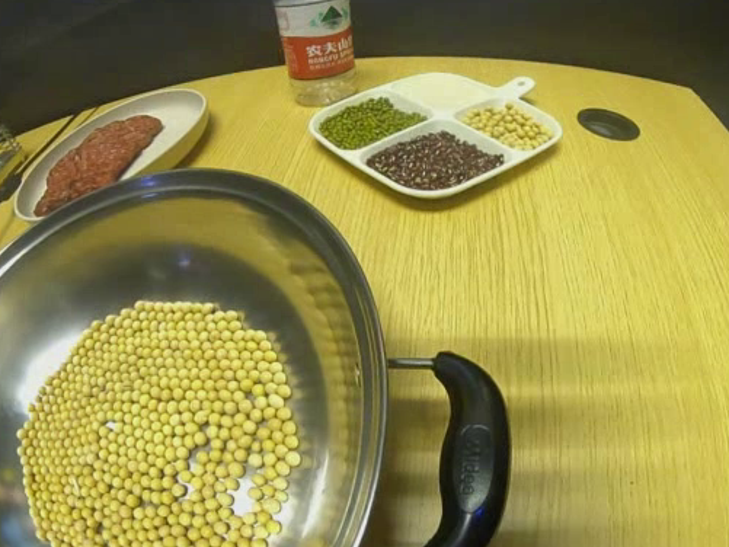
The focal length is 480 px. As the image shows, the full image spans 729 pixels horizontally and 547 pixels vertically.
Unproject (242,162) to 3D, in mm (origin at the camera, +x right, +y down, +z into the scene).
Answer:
(-101, -107, 369)

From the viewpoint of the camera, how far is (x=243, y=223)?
0.22 metres

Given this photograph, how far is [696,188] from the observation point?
28.6cm

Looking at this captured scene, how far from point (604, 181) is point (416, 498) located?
10.51 inches

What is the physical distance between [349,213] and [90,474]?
0.23 metres

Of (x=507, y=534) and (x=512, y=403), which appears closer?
(x=507, y=534)

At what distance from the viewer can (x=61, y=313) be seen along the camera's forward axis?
24.8cm

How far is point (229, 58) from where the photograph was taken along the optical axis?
505 millimetres

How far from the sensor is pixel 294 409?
0.650ft

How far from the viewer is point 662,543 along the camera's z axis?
0.440 ft

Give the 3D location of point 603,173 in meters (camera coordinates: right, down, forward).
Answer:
(0.166, -0.090, 0.301)

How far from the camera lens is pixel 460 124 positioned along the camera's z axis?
1.073 ft

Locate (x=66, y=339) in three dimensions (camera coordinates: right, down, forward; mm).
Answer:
(-186, 34, 246)

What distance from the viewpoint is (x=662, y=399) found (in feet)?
0.60

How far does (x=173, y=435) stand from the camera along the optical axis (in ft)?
0.65

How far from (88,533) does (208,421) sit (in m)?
0.10

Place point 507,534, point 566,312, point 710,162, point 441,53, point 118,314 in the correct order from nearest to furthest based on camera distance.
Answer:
point 507,534
point 566,312
point 118,314
point 710,162
point 441,53

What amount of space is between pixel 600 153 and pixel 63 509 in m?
0.44

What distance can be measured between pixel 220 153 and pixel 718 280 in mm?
390

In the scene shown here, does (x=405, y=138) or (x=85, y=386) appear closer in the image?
(x=85, y=386)

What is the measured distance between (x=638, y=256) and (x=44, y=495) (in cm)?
37.3

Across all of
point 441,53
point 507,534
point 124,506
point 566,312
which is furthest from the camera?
point 441,53

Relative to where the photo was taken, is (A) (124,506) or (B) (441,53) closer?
(A) (124,506)
